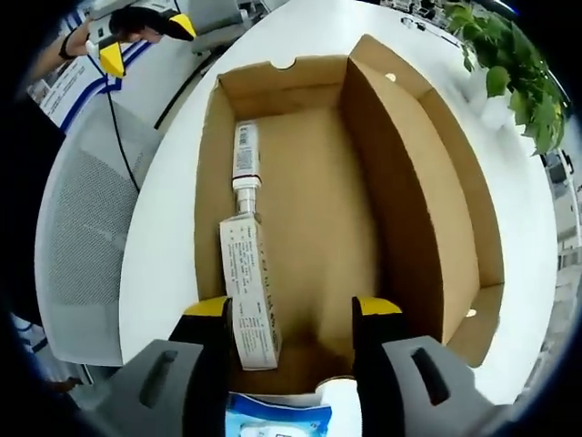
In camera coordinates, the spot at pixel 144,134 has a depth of 23.1 cm.
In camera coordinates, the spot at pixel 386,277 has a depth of 16.9 cm.
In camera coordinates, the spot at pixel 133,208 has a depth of 23.9 cm.
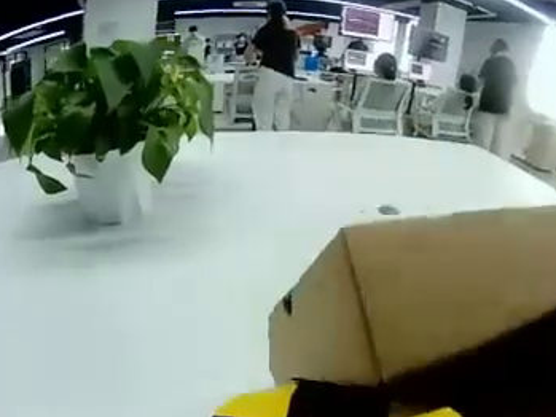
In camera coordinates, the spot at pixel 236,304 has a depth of 36.1 cm.
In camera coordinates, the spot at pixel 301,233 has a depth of 50.4 cm.
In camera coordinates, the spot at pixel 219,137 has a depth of 98.8 cm.
